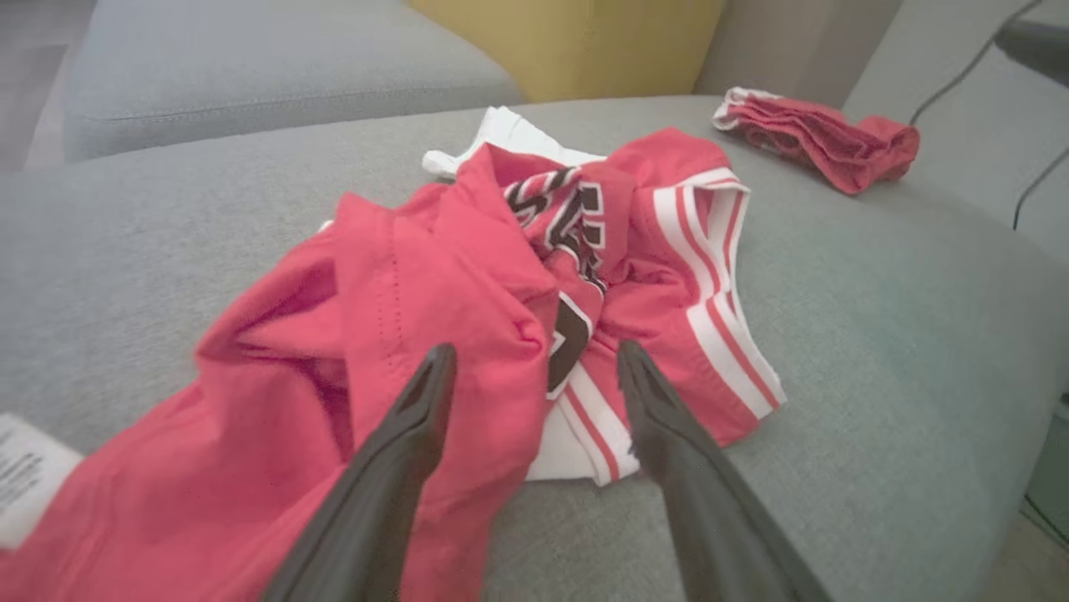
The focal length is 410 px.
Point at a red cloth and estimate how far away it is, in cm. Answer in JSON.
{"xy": [863, 153], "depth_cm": 33.7}
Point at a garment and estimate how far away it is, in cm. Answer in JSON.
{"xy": [190, 528], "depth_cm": 10.7}
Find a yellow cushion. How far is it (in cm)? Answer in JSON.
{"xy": [580, 48], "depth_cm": 57.9}
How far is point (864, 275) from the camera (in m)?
0.27
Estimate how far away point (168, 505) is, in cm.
10.8
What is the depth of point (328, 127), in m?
0.32
